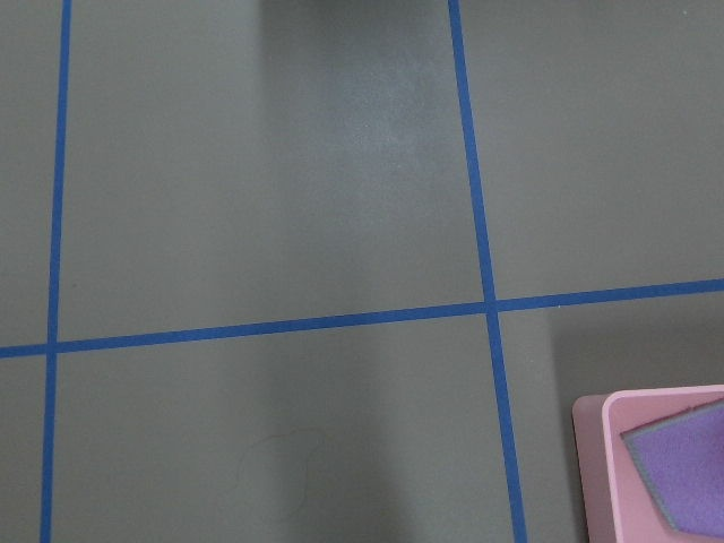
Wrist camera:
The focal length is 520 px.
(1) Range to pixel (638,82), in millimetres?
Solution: 476 mm
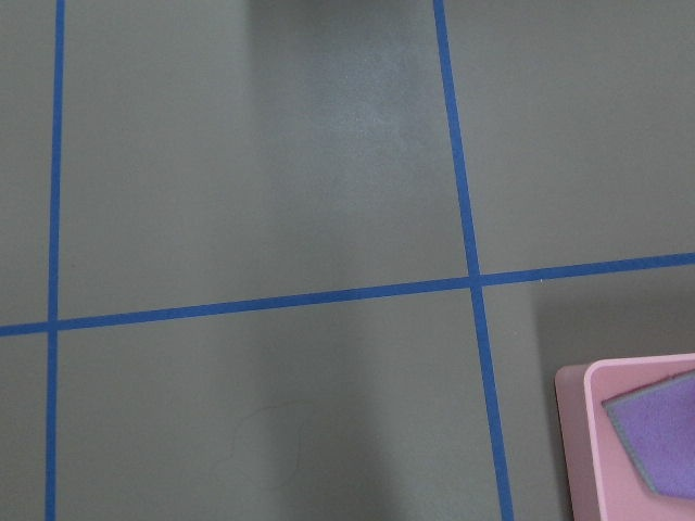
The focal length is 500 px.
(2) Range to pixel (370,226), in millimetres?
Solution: 468 mm
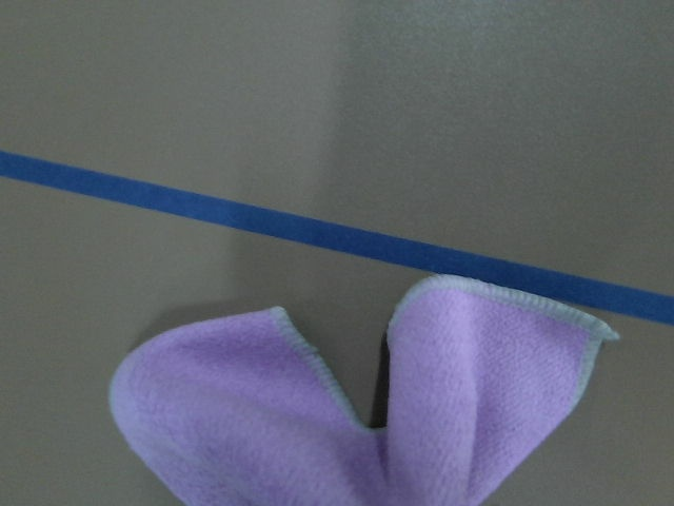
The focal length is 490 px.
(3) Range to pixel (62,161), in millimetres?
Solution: 190 mm
